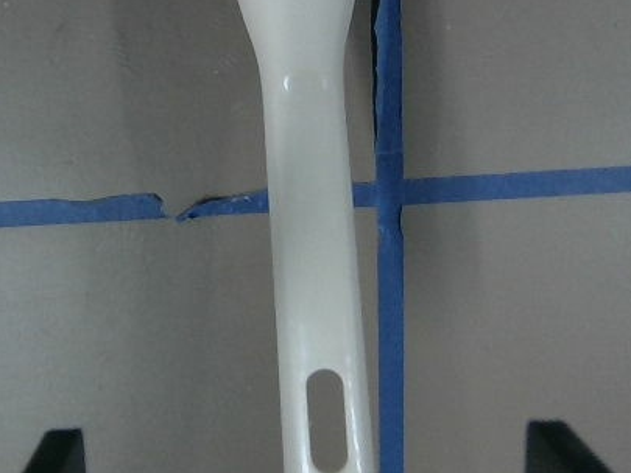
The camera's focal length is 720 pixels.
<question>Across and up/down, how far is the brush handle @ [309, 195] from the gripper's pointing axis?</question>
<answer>Right 0.4 centimetres, then up 5.1 centimetres.</answer>
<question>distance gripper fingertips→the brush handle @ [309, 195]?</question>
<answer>6.3 centimetres.</answer>
